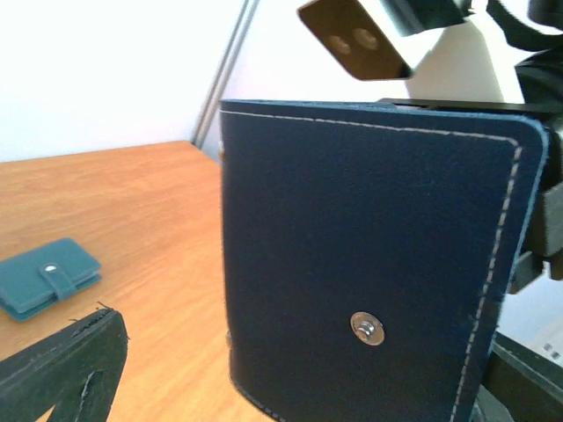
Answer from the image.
Prompt: The round metal snap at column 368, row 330 remains still. In the picture, must the card holder at column 376, row 219 travel down or up to get to it?
Response: down

Prompt: Is the teal wallet positioned to the right of the end effector? True or false?
Response: false

Prompt: What lateral direction should the gripper take to approach the card holder at column 376, row 219?
Response: right

Prompt: Is the teal wallet positioned nearer to the camera than the round metal snap, or farther away from it? Answer with closer or farther.
Response: farther

